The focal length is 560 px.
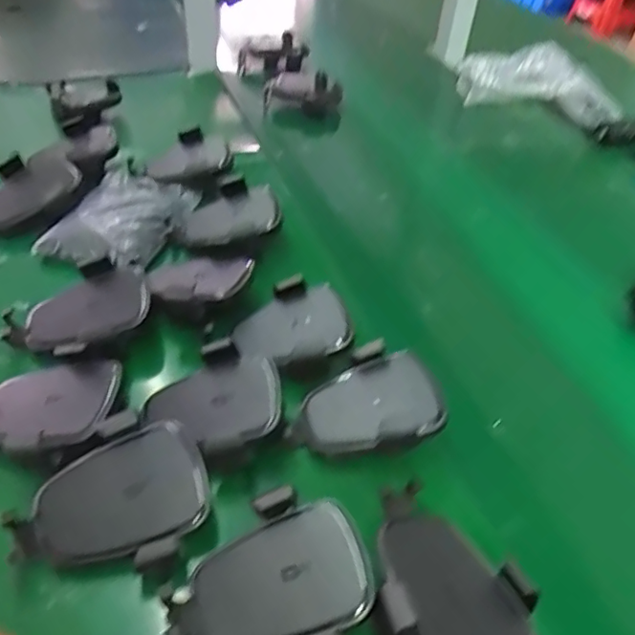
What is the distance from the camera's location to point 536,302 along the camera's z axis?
564mm

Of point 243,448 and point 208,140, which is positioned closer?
point 243,448

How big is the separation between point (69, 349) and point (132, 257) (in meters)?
0.14

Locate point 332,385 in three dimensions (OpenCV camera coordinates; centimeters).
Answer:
(1.1, 5.3, 43.1)

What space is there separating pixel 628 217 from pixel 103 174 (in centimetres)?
60.0

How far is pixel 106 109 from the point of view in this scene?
0.74 meters

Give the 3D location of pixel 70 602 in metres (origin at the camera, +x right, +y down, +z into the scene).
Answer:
(-0.148, 0.170, 0.334)

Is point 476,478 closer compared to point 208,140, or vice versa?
point 476,478

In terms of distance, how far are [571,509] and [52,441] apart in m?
0.48

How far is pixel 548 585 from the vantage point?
553 mm

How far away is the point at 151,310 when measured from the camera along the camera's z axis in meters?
0.47

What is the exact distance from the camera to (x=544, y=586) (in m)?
0.55

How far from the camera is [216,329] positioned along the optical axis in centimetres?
46.4

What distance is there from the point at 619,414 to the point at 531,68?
59.3 cm

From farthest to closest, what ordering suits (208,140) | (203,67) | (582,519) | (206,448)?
(203,67)
(208,140)
(582,519)
(206,448)

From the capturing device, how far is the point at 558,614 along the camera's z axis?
542mm

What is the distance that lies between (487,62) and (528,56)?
0.07m

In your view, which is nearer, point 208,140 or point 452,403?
point 452,403

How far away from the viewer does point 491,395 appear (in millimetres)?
578

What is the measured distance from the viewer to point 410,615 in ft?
0.95

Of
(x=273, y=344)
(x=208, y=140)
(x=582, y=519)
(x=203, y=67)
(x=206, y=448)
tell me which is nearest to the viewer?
(x=206, y=448)

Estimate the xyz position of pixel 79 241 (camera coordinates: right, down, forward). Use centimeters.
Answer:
(-22.8, -7.3, 53.6)

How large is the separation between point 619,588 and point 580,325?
0.25m
